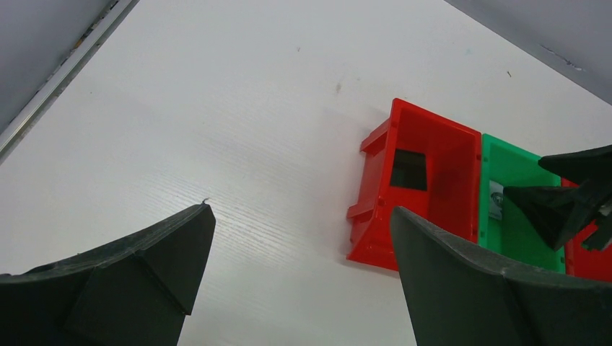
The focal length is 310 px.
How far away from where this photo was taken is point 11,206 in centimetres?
28.3

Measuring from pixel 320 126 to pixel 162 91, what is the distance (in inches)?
7.38

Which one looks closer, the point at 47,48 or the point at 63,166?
the point at 63,166

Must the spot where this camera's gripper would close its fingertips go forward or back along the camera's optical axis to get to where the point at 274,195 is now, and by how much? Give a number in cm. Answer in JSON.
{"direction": "forward", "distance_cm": 20.6}

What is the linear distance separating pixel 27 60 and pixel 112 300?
14.77 inches

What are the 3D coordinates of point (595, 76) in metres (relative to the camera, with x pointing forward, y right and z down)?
(0.587, 0.541, -0.190)

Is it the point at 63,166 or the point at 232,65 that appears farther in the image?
the point at 232,65

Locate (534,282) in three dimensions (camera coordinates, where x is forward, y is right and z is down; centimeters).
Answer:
(5.7, 4.1, 2.0)

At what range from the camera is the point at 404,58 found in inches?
18.44

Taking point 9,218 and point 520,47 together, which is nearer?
point 9,218

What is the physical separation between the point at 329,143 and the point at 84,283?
0.34m

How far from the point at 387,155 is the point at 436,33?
11.93 inches

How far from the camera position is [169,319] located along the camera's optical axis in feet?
0.35

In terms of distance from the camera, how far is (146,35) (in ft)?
1.19

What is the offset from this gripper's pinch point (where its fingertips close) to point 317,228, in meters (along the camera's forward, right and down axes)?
(0.211, 0.013, 0.043)

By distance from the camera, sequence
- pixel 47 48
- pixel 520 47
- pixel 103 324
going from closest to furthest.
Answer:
pixel 103 324 → pixel 47 48 → pixel 520 47

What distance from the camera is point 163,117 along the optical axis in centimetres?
34.3

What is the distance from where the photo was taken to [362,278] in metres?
0.36

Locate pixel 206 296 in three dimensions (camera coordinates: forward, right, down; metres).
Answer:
(0.309, -0.104, 0.119)

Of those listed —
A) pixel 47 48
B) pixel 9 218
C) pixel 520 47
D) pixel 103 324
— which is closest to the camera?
pixel 103 324

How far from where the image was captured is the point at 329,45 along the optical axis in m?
0.43

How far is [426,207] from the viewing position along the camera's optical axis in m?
0.41

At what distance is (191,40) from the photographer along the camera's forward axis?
376 millimetres

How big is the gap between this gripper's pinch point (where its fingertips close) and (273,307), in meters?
0.21

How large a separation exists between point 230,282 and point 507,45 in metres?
0.59

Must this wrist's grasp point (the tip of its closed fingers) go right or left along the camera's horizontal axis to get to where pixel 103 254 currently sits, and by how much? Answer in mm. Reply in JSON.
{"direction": "left", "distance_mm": 52}

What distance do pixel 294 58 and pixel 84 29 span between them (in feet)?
0.81
